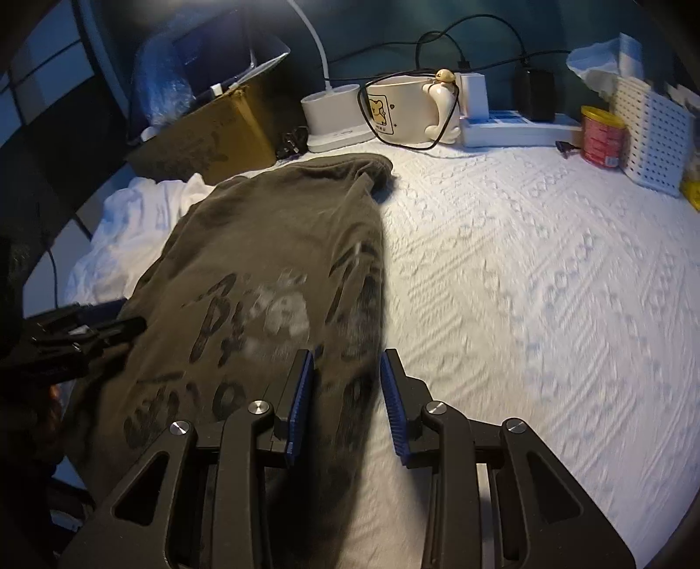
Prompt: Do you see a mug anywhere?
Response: yep

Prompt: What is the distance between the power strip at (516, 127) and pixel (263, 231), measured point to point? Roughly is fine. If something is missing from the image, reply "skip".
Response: around 28 cm

